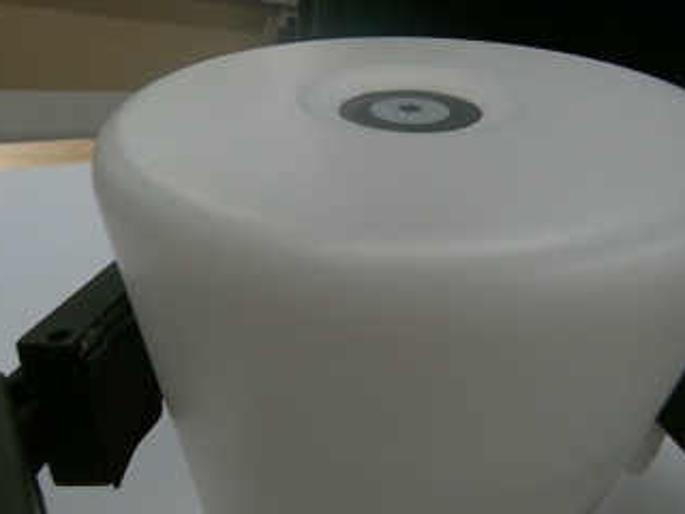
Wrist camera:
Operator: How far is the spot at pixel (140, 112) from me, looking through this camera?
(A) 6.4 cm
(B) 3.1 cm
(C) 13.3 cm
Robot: A
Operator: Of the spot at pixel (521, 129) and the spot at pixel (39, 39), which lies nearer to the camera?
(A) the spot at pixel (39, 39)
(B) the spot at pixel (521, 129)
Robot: B
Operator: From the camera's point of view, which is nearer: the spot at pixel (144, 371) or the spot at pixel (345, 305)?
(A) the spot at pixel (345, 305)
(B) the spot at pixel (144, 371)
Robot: A
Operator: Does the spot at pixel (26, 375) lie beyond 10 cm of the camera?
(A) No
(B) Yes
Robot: A
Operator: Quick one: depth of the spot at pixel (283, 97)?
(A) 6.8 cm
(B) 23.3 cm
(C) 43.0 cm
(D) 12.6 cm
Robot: A
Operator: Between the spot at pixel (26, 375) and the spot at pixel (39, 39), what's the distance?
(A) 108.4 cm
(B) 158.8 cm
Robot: B
